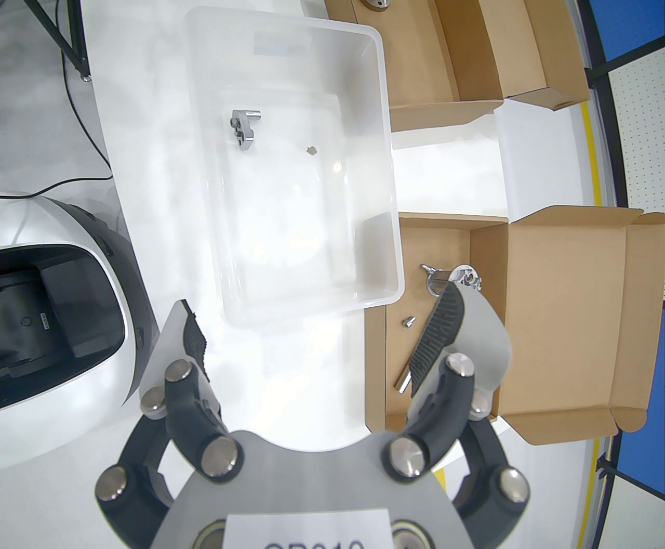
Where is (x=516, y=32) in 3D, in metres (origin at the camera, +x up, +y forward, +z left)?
(0.436, 0.397, -0.353)

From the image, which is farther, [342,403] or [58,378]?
[58,378]

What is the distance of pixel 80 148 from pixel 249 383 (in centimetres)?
88.1

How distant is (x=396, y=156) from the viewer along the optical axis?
0.378 m

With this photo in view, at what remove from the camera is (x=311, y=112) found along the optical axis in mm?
335

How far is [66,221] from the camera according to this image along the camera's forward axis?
1.611 ft

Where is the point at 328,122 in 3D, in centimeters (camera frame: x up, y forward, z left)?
(20.7, 34.3, -0.5)

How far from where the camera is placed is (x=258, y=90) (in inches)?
12.31

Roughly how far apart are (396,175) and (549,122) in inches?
53.95

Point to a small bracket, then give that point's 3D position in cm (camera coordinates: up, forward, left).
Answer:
(242, 126), at (17.3, 29.5, 9.9)

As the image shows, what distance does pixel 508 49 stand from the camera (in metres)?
0.386

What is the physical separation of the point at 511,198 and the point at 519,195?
54mm

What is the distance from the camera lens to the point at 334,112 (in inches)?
13.36

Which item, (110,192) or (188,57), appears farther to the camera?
(110,192)

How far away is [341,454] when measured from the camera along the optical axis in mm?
57

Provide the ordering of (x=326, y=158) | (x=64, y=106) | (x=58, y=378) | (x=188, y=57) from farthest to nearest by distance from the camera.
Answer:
(x=64, y=106) → (x=58, y=378) → (x=326, y=158) → (x=188, y=57)

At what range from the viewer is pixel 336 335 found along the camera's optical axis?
370mm

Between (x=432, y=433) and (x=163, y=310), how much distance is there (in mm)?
332
